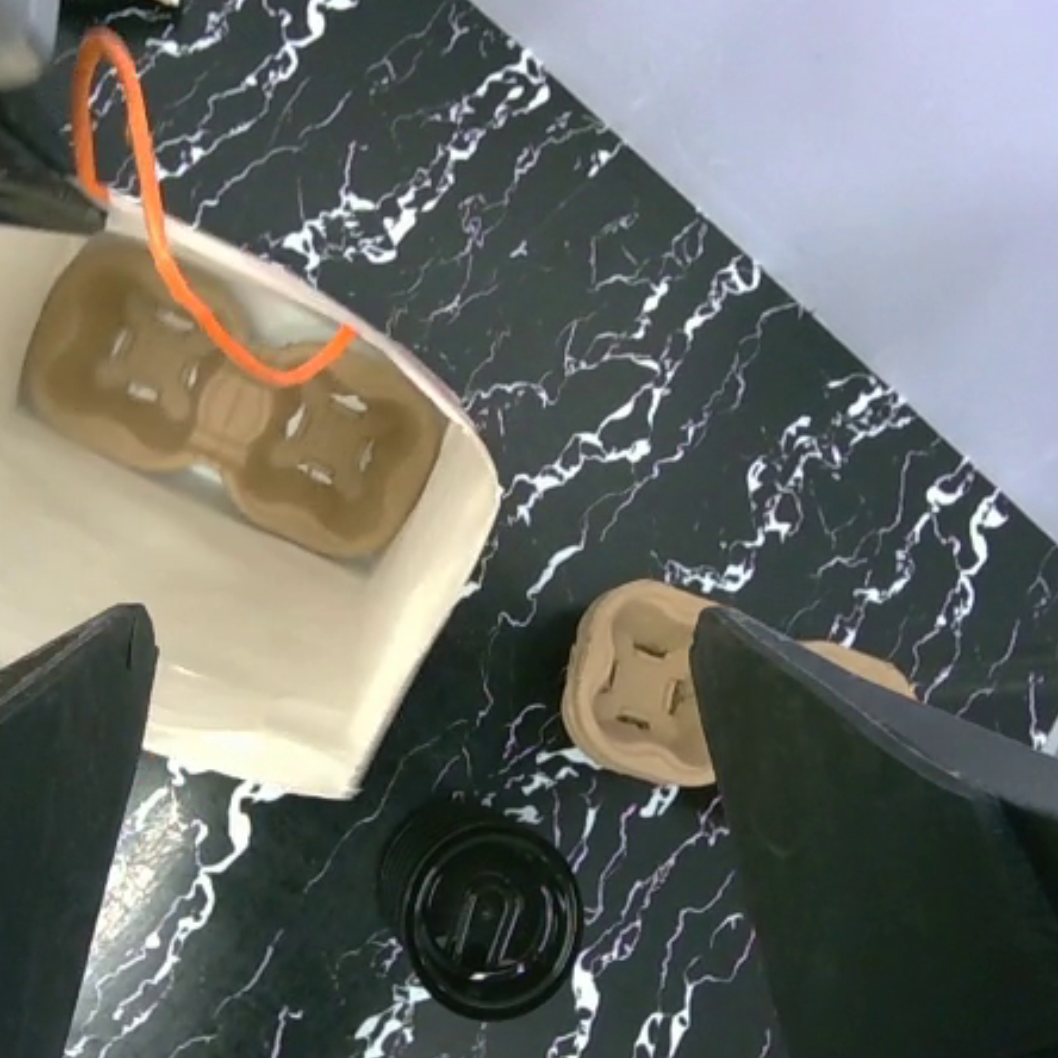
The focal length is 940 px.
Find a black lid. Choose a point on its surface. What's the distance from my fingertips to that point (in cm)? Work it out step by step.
Where the fingertips would meet: pixel (420, 625), depth ≈ 14.9 cm
Black lid: pixel (477, 892), depth ≈ 46.1 cm
Ahead = object depth - fingertip depth = 46.1 - 14.9 = 31.2 cm
Right of the fingertips ≈ 2.5 cm
Down from the fingertips ≈ 17.4 cm
Distance = √(ahead² + right² + down²) = √(31.2² + 2.5² + 17.4²) = 35.8 cm
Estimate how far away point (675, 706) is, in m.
0.563
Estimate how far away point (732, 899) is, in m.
0.571
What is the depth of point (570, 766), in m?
0.568
